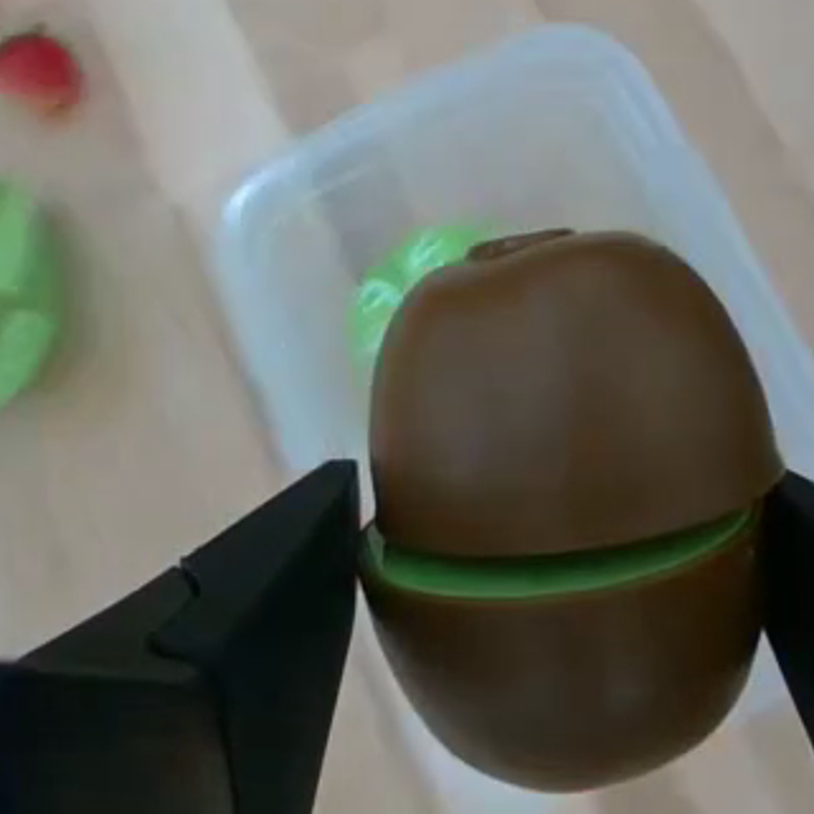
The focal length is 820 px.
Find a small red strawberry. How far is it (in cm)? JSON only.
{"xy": [36, 74], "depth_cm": 27.7}
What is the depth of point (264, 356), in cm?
26.0
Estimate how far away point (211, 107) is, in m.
0.28
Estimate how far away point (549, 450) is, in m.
0.08
